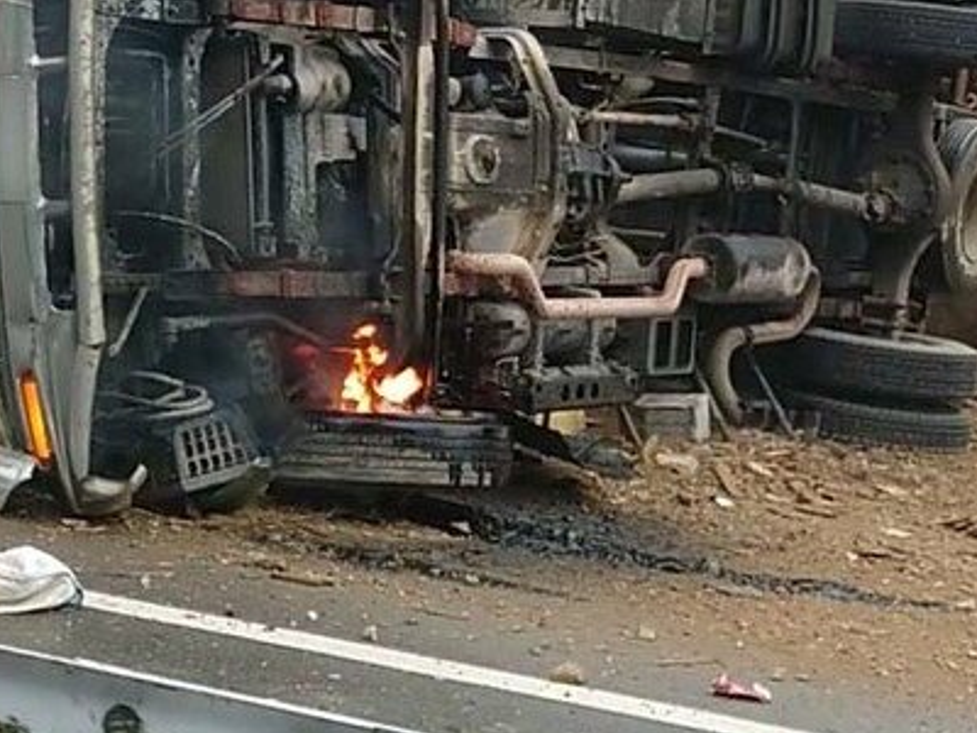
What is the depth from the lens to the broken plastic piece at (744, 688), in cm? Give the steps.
Edges: (710, 683), (772, 696)
Actual span parallel to the image plane ≈ 14.8 cm
Apparent span = sqrt((772 - 710)^2 + (696 - 683)^2) = 63 px
Focal length ≈ 2540 px
Distance from the camera = focal length * actual span / apparent span = 2540 * 14.8 / 63 = 596.7 cm
